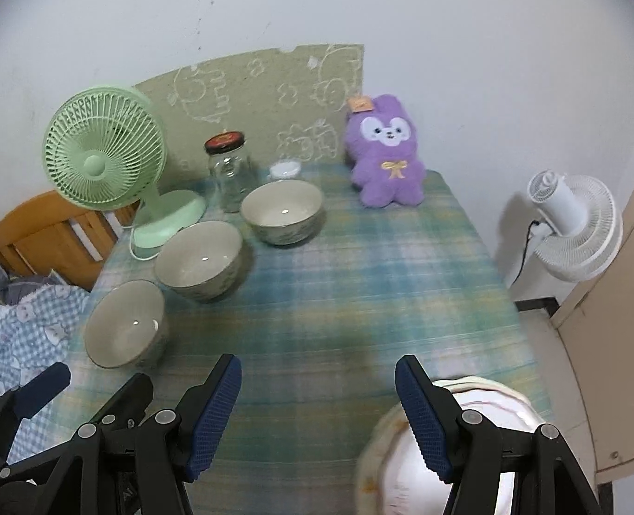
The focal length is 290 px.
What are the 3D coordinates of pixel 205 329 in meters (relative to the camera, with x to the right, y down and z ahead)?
(-0.149, 0.093, 0.350)

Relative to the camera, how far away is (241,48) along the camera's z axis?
0.416 meters

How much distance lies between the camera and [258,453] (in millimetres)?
238

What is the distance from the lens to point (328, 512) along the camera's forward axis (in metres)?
0.191

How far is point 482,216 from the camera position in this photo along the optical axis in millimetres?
714

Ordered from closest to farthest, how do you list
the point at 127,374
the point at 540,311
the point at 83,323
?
the point at 127,374
the point at 83,323
the point at 540,311

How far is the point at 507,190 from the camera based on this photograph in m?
0.648

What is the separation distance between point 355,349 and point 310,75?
48.4 centimetres

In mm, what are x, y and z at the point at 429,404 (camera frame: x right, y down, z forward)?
(36, 46, 77)

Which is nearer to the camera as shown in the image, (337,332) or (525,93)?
(337,332)

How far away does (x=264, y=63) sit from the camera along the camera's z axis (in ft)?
1.460

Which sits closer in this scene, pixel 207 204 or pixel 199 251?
pixel 199 251

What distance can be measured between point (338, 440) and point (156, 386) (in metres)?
0.231

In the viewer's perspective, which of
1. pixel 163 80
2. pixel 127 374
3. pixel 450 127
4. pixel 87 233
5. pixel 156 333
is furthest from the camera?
pixel 87 233

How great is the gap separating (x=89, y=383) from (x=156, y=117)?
15.51 inches

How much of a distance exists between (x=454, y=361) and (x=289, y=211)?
1.081 ft

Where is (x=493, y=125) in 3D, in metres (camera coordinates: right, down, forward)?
(0.405, -0.318, 0.520)

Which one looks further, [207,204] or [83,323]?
[207,204]

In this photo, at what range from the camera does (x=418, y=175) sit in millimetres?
484

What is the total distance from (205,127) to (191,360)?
0.462 meters

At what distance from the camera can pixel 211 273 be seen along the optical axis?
400 millimetres

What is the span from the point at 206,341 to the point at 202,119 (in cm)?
44.6

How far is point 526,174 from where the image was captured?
60.3 cm
